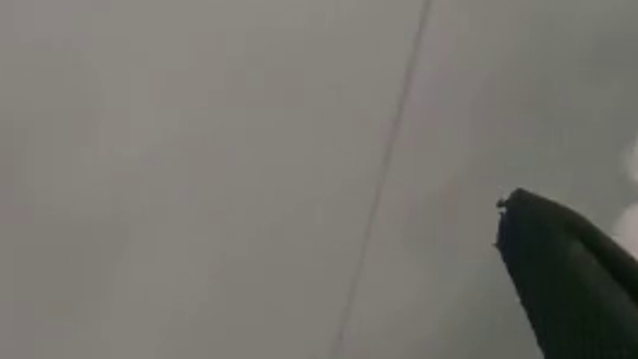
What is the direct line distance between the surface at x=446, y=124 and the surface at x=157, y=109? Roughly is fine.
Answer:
roughly 0.21 m
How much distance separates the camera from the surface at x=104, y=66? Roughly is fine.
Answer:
roughly 0.38 m
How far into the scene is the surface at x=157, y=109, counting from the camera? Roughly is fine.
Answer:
roughly 0.41 m
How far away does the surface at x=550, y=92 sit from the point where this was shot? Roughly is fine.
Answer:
roughly 0.59 m
